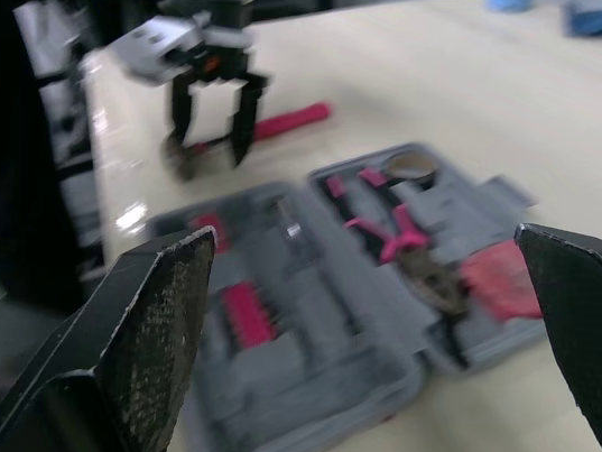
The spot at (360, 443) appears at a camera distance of 21.5 centimetres.
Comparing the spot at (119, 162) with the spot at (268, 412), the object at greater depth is the spot at (119, 162).
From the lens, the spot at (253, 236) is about 32.4 centimetres away.
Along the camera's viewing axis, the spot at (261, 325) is 25.2 centimetres out.
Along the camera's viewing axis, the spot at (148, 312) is 6.8 centimetres out.
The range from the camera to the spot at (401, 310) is 25.3 centimetres.
